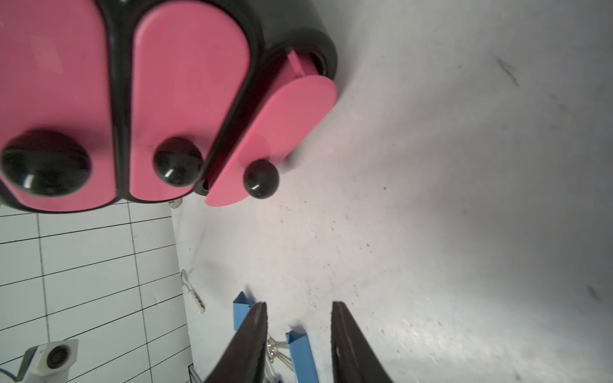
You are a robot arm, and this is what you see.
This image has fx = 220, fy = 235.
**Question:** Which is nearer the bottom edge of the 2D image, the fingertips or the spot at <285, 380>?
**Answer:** The spot at <285, 380> is nearer the bottom of the 2D image than the fingertips.

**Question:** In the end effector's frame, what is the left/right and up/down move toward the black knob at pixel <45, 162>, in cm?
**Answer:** Move the gripper 11.2 cm left and 5.6 cm up.

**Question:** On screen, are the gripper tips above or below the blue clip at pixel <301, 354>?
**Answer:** In the picture, the gripper tips are above the blue clip at pixel <301, 354>.

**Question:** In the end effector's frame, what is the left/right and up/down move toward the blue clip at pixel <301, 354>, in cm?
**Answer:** The sideways and vertical offset from the gripper's axis to the blue clip at pixel <301, 354> is 0.1 cm right and 12.9 cm down.

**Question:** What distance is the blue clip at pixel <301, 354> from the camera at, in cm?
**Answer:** I'd say 20.1 cm.

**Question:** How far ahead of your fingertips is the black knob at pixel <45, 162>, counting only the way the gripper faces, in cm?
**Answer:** Approximately 2.6 cm.

